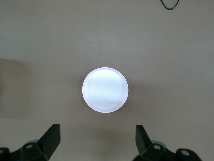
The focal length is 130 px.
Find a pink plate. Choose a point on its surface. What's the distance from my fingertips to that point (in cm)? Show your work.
Where the fingertips would meet: pixel (99, 128), depth ≈ 16.4 cm
Pink plate: pixel (105, 90), depth ≈ 53.4 cm
Ahead = object depth − fingertip depth = 53.4 − 16.4 = 37.0 cm
Right of the fingertips ≈ 0.0 cm
Down from the fingertips ≈ -2.3 cm
Distance = √(ahead² + right² + down²) = √(37.0² + 0.0² + (-2.3)²) = 37.1 cm
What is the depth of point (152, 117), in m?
0.545
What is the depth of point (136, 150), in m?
0.569
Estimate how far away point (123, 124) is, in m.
0.555
